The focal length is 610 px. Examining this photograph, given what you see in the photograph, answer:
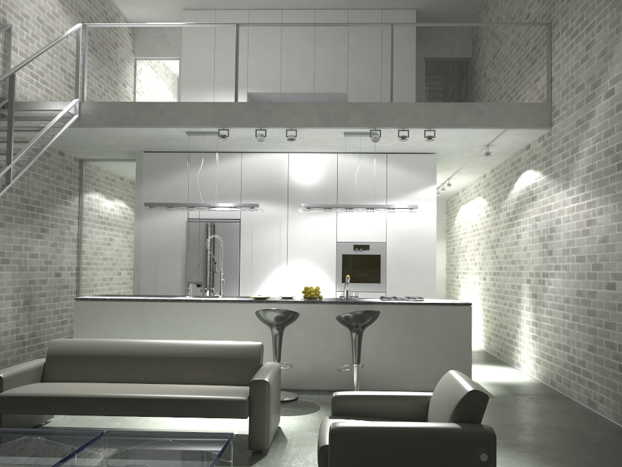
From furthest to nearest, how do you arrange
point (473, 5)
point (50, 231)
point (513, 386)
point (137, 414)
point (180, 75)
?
point (180, 75) > point (473, 5) > point (50, 231) > point (513, 386) > point (137, 414)

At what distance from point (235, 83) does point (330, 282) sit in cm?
303

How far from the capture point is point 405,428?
3.02 meters

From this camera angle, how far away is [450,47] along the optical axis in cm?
1165

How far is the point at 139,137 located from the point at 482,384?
5248 millimetres

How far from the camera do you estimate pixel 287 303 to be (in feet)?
22.0

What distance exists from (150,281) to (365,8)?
6.14 meters

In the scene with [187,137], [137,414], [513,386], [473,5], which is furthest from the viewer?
[473,5]

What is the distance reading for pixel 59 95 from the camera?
29.0ft

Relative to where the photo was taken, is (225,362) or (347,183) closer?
(225,362)

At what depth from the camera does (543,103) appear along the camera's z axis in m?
7.08

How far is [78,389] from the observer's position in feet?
14.8

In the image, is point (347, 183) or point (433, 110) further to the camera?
point (347, 183)

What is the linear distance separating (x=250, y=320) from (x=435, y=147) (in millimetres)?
3525

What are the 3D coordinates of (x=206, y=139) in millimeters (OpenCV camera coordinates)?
(-1357, -1223, 7949)

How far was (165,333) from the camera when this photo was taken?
6.74 meters

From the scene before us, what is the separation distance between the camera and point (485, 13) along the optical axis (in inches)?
415

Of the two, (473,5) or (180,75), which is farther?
(180,75)

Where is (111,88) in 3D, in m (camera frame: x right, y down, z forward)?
(-3.50, -2.55, 10.81)

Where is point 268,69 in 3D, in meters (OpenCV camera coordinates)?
(-0.77, -2.94, 10.98)

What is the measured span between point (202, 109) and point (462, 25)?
3.24 meters

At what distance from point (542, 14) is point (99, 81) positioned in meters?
6.96

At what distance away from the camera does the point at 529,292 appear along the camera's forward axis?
7791 millimetres
